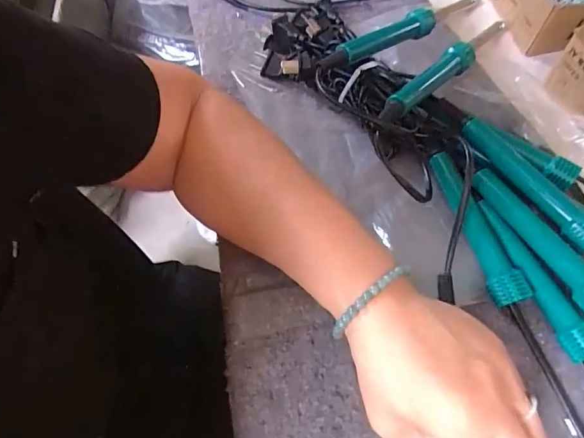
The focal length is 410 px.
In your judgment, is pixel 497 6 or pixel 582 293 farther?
pixel 497 6

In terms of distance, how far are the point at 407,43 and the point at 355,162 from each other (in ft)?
0.406

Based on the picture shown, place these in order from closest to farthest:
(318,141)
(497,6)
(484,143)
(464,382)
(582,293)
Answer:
(464,382), (582,293), (484,143), (318,141), (497,6)

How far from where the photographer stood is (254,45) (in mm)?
414

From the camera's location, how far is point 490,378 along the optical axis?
0.197 metres

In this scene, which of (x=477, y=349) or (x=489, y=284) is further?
(x=489, y=284)

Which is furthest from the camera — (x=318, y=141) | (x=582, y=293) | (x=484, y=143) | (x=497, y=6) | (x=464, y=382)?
(x=497, y=6)

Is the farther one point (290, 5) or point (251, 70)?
point (290, 5)

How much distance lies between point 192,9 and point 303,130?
0.741ft

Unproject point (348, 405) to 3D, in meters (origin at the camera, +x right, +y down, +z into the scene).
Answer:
(0.036, 0.116, 0.261)

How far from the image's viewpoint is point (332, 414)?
25.9cm

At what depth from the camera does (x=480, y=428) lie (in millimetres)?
188

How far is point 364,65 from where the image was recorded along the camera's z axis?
1.076 ft

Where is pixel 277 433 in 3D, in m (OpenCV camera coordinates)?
(-0.008, 0.130, 0.256)

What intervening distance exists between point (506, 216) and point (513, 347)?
0.091m

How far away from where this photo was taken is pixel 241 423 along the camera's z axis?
26.1cm

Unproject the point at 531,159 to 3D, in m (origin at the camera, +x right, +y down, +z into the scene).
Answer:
(0.182, -0.045, 0.304)

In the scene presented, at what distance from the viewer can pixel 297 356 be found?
10.83 inches

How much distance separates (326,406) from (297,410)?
0.060ft

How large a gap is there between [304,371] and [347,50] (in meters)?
0.237

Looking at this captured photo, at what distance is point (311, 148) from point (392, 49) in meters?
0.112

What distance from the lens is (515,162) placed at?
0.301 meters

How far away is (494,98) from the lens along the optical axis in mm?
333
